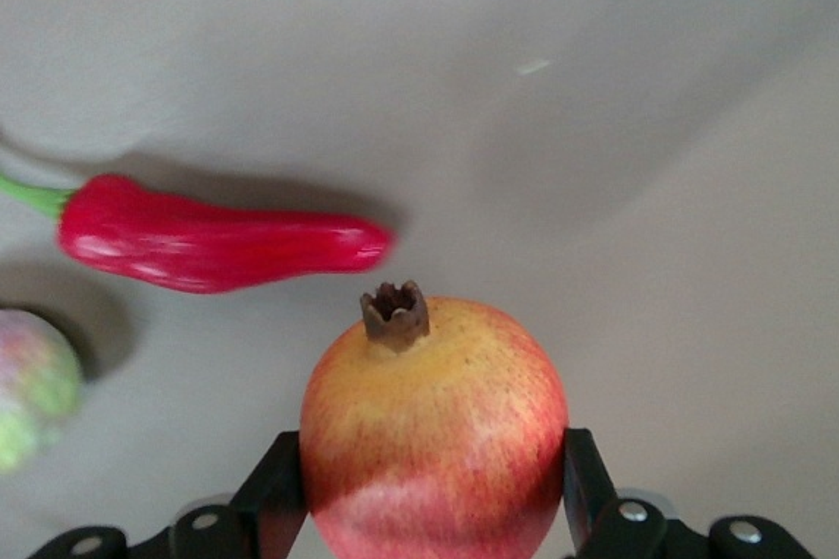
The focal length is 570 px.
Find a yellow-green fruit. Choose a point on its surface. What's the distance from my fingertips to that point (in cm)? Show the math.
Where the fingertips would meet: pixel (434, 449), depth ≈ 16.4 cm
Yellow-green fruit: pixel (40, 372), depth ≈ 24.6 cm
Ahead = object depth − fingertip depth = 24.6 − 16.4 = 8.2 cm
Right of the fingertips ≈ -17.8 cm
Down from the fingertips ≈ -0.3 cm
Total distance = √(ahead² + right² + down²) = √(8.2² + (-17.8)² + (-0.3)²) = 19.6 cm
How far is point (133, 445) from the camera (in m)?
0.320
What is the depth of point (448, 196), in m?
0.270
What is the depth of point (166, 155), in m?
0.248
